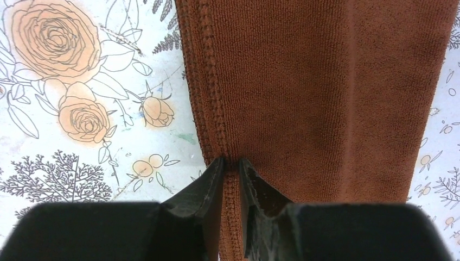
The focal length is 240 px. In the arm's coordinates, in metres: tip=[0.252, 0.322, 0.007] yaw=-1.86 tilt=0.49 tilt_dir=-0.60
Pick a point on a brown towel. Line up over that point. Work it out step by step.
Brown towel: at (313, 72)
Where the gripper would land: (230, 160)
Offset right in the image ≈ 0.046 m
Offset up in the image ≈ 0.054 m
Image right, in the arm's axes = (cos(yaw), sin(yaw)) = (cos(-1.86), sin(-1.86)) = (-0.285, -0.958)
Image up, in the arm's axes = (-sin(yaw), cos(yaw)) = (0.958, -0.285)
Move = offset right · image right + offset up · image up = 0.046 · (-0.285, -0.958) + 0.054 · (0.958, -0.285) = (0.039, -0.059) m
Goal = tip + move = (0.252, 0.322) + (0.039, -0.059) = (0.291, 0.263) m
Distance to move = √(0.039² + (-0.059)²) = 0.071 m
Lined up before the move (within 0.02 m)? 0.071 ≥ 0.02, so no
